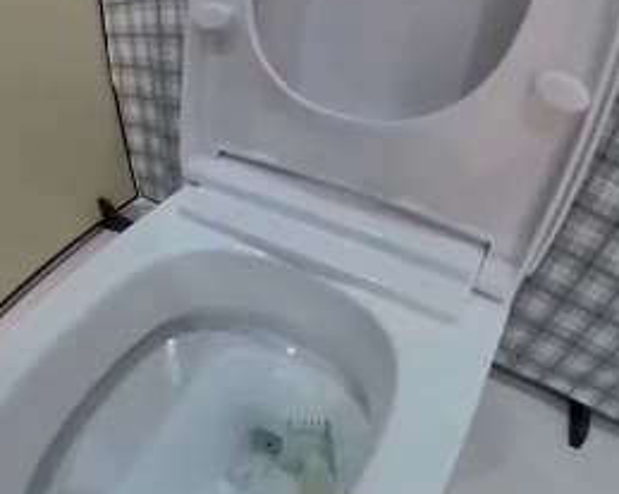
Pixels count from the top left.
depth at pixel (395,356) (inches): 10
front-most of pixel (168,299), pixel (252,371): pixel (168,299)
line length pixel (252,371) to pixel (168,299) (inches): 5
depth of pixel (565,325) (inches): 23
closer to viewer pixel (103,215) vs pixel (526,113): pixel (526,113)
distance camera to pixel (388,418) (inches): 8
